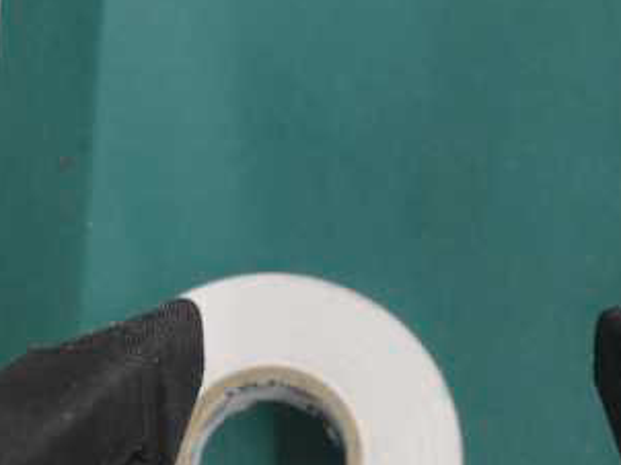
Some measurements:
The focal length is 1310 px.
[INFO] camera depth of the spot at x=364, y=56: 31 centimetres
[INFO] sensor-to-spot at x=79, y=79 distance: 30 centimetres
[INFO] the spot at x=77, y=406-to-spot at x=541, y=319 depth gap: 16 centimetres
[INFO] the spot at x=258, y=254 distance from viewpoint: 29 centimetres
